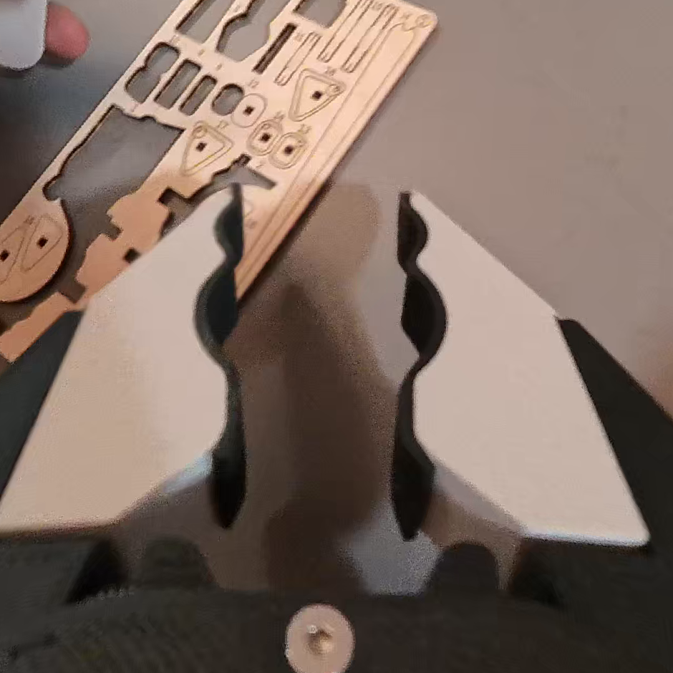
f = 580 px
camera-to-surface at <163, 306> distance: 93 mm
the surface at <553, 400> depth value: 81 mm
the half-emptied wooden parts sheet at pixel <291, 92> camera range: 178 mm
